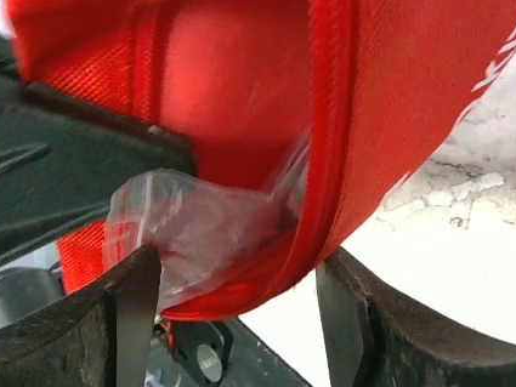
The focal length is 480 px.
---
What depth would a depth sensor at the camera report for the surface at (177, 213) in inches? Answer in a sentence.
From the lens, the surface at (177, 213) is about 5 inches away.
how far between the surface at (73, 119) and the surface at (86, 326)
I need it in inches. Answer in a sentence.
The vector from the surface at (73, 119) to the surface at (86, 326) has a length of 2 inches.
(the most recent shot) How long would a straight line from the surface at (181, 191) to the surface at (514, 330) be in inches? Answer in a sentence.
The surface at (181, 191) and the surface at (514, 330) are 6 inches apart.
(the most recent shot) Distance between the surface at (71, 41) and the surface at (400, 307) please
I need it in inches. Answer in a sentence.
Measured in 3D, the distance from the surface at (71, 41) to the surface at (400, 307) is 3 inches.
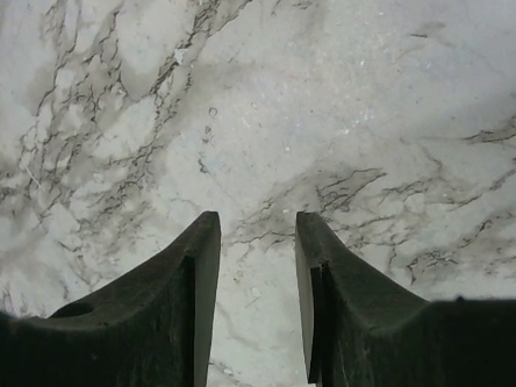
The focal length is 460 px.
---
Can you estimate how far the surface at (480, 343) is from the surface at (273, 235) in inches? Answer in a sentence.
The real-world distance between the surface at (273, 235) and the surface at (480, 343) is approximately 9 inches.
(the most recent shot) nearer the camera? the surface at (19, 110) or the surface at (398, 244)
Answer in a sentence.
Comparing the surface at (19, 110) and the surface at (398, 244), the smaller distance from the camera belongs to the surface at (398, 244).
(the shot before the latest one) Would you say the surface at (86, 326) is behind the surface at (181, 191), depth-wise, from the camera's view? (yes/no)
No.
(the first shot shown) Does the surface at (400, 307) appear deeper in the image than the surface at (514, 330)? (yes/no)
No.
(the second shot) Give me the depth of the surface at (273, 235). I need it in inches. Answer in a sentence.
The camera sees the surface at (273, 235) at a depth of 10 inches.
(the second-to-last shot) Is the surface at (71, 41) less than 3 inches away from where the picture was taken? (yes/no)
No.
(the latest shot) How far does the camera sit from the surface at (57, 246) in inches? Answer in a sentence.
The distance between the lens and the surface at (57, 246) is 15 inches.
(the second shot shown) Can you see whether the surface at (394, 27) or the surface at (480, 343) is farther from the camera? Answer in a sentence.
Of the surface at (394, 27) and the surface at (480, 343), the more distant from the viewpoint is the surface at (394, 27).
